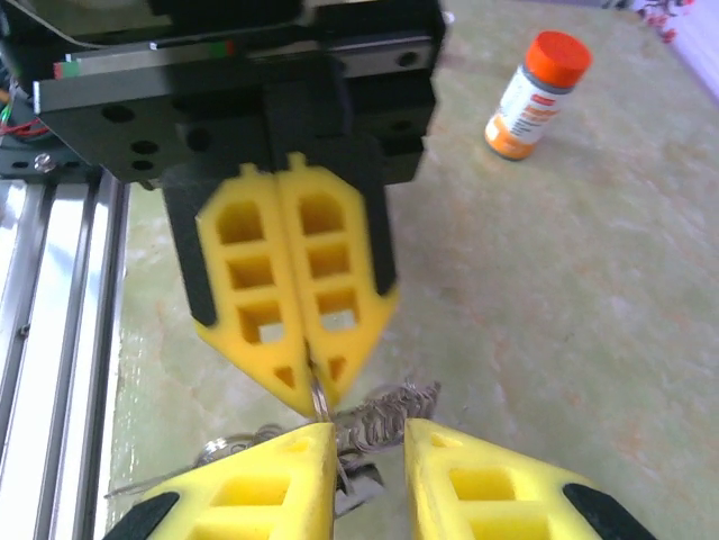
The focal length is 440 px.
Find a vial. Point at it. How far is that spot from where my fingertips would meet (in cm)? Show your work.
Where the fingertips would meet: pixel (370, 442), depth ~ 9.3 cm
Vial: pixel (557, 59), depth ~ 35.7 cm
Forward = object depth - fingertip depth = 35.7 - 9.3 = 26.4 cm
Right of the fingertips ~ 15.9 cm
Down from the fingertips ~ -21.1 cm
Distance = sqrt(forward**2 + right**2 + down**2) = sqrt(26.4**2 + 15.9**2 + (-21.1)**2) = 37.3 cm
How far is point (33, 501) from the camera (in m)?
0.238
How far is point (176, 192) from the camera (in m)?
0.102
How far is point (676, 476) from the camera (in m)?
0.310
